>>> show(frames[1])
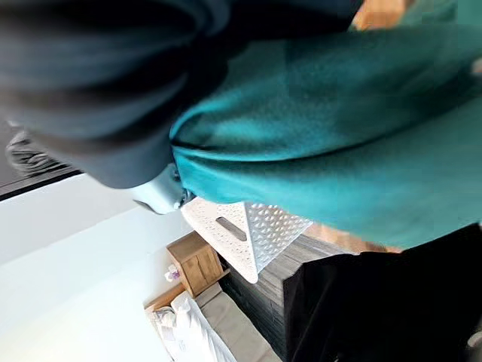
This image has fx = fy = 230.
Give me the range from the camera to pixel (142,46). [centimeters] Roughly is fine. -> Approximately 7 centimeters
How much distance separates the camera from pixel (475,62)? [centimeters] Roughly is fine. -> Approximately 9 centimeters
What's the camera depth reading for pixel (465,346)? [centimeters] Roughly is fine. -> Approximately 16 centimeters
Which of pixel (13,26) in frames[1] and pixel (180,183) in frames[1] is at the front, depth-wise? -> Pixel (13,26) in frames[1]
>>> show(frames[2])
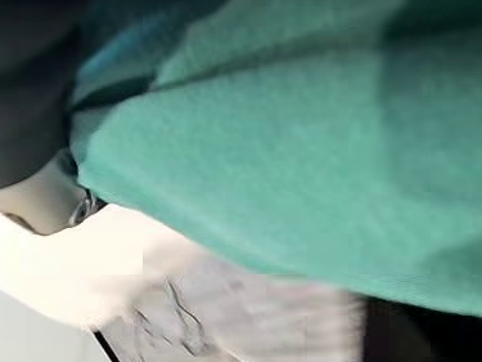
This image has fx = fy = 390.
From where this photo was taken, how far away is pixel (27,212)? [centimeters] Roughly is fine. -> Approximately 11 centimeters
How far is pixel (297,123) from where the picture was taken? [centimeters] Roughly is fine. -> Approximately 8 centimeters
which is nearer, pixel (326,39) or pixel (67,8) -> Pixel (67,8)
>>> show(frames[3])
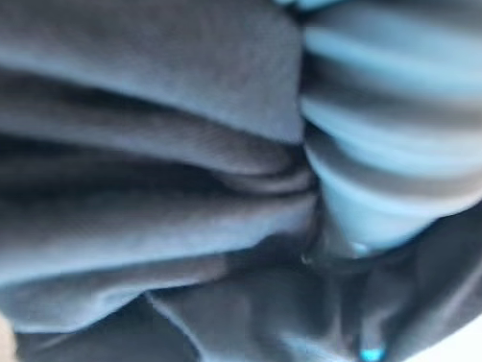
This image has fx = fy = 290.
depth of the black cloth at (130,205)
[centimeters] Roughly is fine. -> Approximately 7 centimeters
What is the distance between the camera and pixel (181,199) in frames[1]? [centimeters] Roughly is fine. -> Approximately 15 centimeters
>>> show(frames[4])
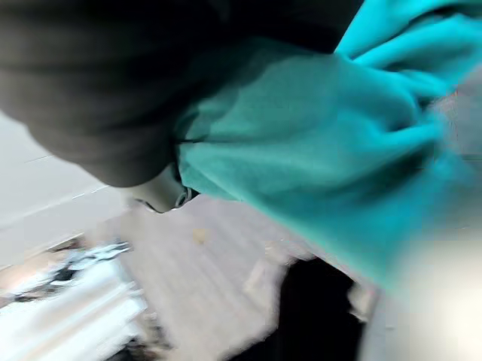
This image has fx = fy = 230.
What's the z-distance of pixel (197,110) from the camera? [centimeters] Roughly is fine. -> Approximately 8 centimeters
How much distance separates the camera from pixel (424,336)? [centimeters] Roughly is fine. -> Approximately 13 centimeters
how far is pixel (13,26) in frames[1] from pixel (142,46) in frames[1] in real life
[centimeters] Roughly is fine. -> Approximately 3 centimeters
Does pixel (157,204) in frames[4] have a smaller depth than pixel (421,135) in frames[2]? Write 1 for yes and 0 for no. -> 0
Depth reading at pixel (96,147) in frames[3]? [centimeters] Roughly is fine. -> Approximately 7 centimeters
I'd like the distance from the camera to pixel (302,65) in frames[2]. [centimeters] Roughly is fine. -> Approximately 8 centimeters
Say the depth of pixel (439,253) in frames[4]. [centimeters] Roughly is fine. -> Approximately 9 centimeters
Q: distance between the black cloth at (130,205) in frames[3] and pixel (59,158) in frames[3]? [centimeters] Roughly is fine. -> Approximately 2 centimeters
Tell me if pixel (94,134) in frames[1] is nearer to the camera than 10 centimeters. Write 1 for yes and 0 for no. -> 1
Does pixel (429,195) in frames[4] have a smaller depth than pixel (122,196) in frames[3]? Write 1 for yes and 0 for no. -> 0
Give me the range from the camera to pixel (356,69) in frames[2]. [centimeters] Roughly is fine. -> Approximately 8 centimeters
